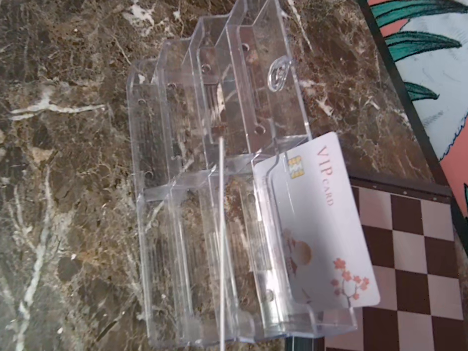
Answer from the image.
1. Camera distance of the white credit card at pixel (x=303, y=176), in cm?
19.1 centimeters
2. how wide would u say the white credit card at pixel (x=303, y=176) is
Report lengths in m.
0.044 meters
